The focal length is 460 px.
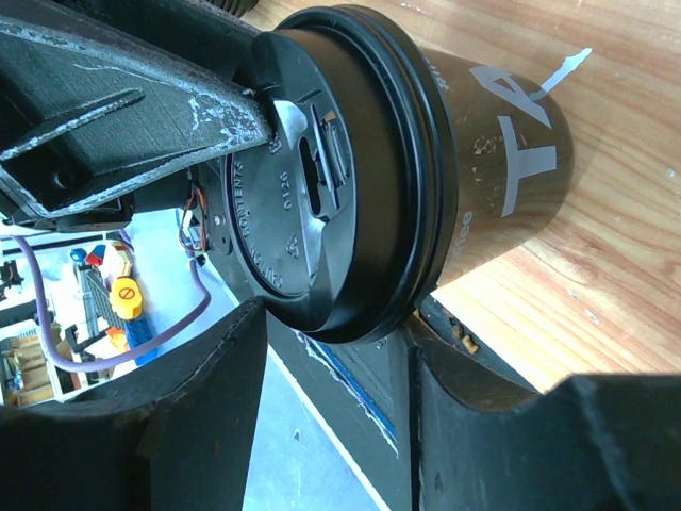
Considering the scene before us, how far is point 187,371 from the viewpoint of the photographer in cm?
8.7

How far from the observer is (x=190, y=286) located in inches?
21.29

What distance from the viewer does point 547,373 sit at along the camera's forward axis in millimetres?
186

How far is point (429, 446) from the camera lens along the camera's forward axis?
0.077 m

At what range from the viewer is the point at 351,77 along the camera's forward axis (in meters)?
0.097

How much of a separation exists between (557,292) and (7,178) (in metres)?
0.192

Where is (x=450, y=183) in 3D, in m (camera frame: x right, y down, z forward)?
(0.024, -0.015, 0.098)

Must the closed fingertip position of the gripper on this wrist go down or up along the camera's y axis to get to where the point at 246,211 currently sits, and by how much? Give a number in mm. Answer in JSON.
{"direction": "up", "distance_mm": 31}

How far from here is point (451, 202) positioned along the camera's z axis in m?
0.099

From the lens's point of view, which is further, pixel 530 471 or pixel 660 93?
pixel 660 93

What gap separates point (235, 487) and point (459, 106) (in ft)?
0.356

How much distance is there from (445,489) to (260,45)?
10.5 cm

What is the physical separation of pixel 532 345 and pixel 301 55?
5.90 inches

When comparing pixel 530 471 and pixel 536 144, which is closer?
pixel 530 471

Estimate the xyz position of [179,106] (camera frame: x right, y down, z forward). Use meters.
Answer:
(-0.044, -0.041, 0.125)

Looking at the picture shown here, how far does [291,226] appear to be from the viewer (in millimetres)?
120

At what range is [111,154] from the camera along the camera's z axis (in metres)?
0.142

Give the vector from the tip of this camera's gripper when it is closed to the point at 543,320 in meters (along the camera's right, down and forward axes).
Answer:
(0.086, 0.009, 0.033)

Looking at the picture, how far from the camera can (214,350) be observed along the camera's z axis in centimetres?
9.9

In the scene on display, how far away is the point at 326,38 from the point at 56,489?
96 millimetres

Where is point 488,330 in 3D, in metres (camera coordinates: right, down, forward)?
(0.067, 0.034, 0.206)

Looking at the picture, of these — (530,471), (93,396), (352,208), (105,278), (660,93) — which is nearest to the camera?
(530,471)

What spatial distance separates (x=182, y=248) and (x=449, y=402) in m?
0.509

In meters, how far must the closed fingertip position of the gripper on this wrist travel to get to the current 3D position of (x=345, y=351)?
0.163

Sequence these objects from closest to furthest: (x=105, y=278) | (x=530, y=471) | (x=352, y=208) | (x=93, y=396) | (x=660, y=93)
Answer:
(x=530, y=471) < (x=93, y=396) < (x=352, y=208) < (x=660, y=93) < (x=105, y=278)

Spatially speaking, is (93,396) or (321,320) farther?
(321,320)

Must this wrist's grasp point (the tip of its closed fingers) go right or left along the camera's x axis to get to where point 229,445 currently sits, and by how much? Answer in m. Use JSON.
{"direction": "left", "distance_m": 0.022}
